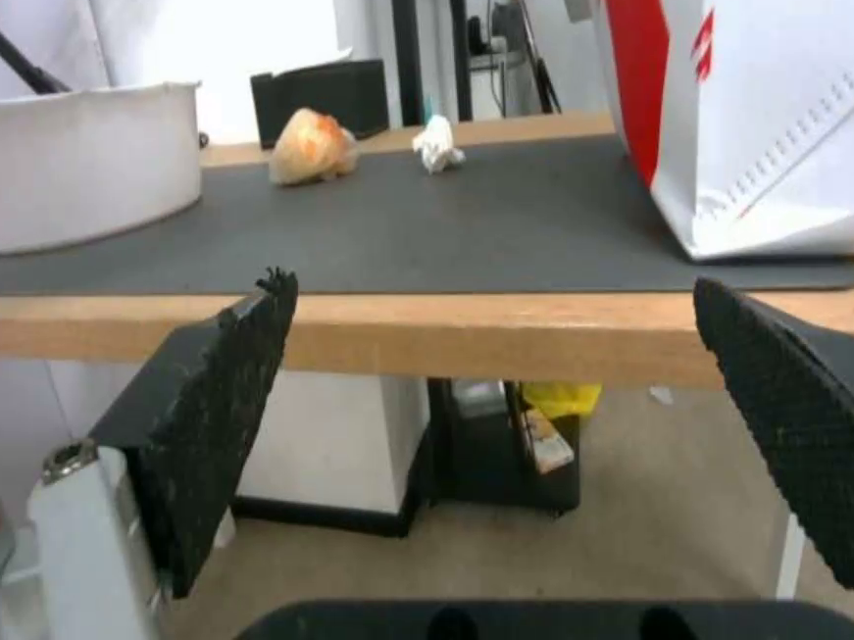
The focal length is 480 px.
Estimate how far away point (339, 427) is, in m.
1.17
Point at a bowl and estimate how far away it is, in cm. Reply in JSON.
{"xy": [84, 177], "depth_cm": 40.5}
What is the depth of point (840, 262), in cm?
21.7
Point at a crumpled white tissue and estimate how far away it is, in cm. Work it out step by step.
Location: (437, 146)
Endpoints: (415, 152), (453, 136)
Apparent size = sqrt((453 - 415)**2 + (152 - 136)**2) = 41 px
Physical size ~ 4.2 cm
Distance = focal length * physical size / apparent size = 480 * 4.2 / 41 = 49.2 cm
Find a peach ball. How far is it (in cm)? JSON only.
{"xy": [314, 157], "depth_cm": 51.1}
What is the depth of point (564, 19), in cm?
274.5
